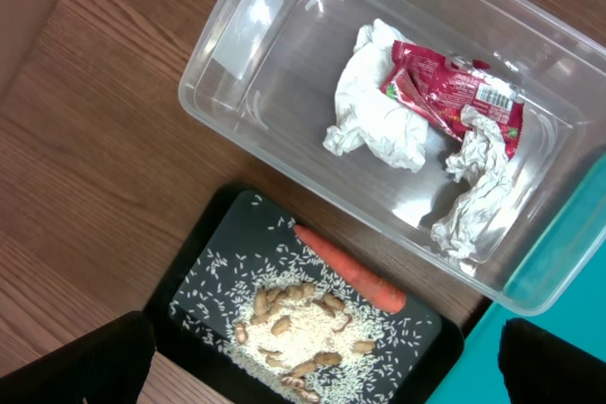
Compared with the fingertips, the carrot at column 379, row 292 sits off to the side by 4.9 cm to the right.
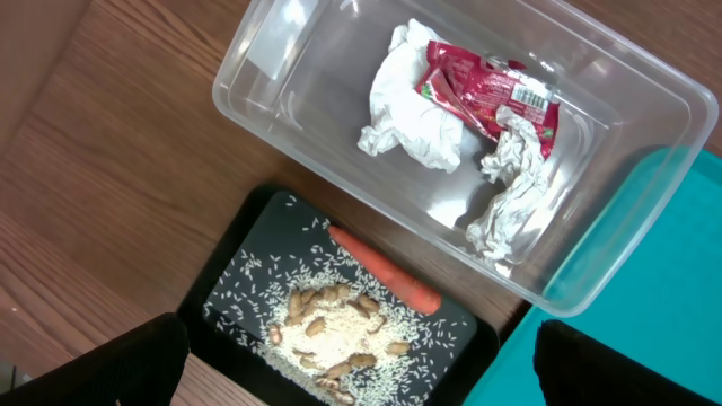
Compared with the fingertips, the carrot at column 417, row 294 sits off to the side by 5.3 cm to the right.
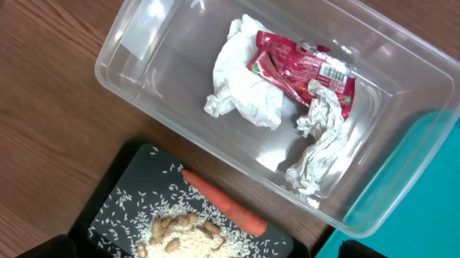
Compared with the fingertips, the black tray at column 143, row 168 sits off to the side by 8.7 cm to the left.
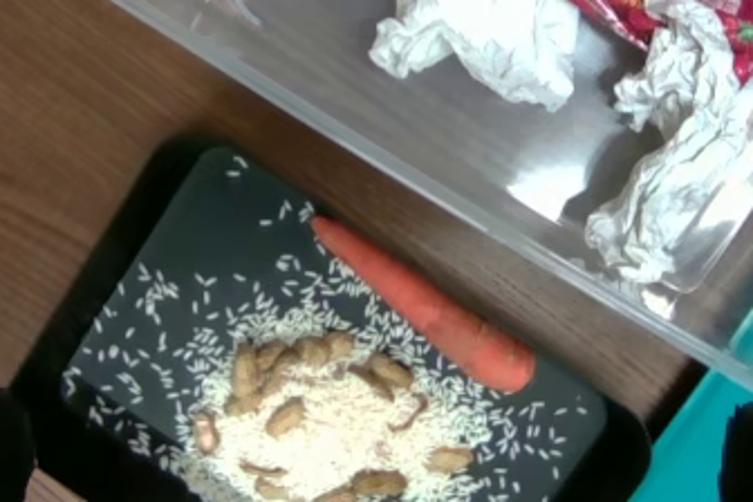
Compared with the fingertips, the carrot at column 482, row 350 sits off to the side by 4.9 cm to the right.
